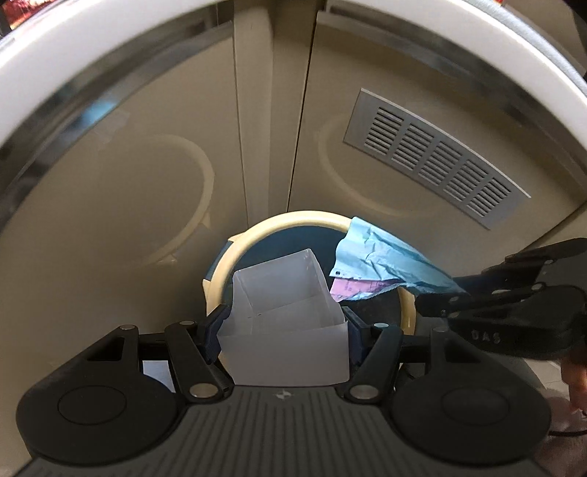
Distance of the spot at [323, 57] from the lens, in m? I'd say 0.226 m.
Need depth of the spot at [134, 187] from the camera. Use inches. Somewhere near 7.8 in.
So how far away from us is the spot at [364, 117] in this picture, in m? 0.257 m or so.
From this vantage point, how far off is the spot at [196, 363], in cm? The depth is 7.4 cm.
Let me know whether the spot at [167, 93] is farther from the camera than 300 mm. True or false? False
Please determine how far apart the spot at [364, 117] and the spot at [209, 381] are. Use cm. 27.7 cm
